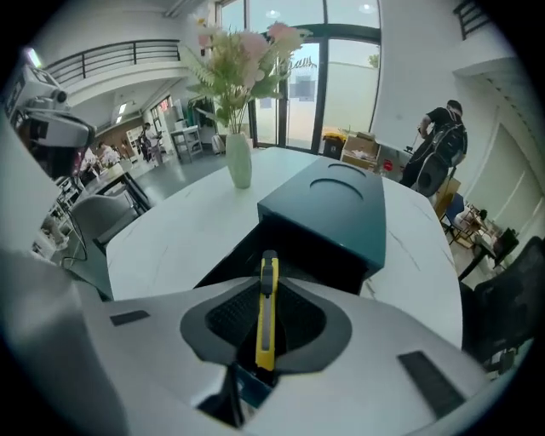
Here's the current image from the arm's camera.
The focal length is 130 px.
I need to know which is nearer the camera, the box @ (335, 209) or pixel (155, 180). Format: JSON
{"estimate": "box @ (335, 209)"}

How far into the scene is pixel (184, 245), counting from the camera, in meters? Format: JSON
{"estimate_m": 0.188}

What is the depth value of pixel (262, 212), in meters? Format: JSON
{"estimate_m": 0.160}

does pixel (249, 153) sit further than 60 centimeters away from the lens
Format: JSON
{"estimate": false}

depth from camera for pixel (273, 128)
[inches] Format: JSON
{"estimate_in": 103.7}

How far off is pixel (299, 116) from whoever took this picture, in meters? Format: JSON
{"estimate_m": 2.228}

